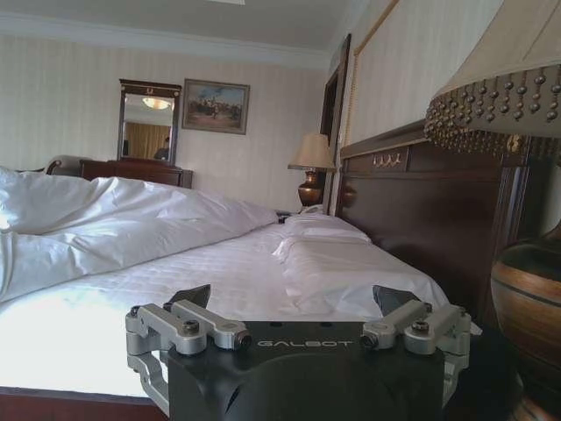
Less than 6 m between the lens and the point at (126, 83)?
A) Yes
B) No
A
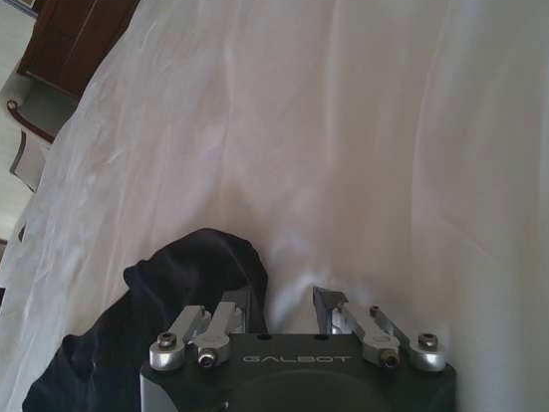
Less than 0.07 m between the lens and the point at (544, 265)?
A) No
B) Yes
A
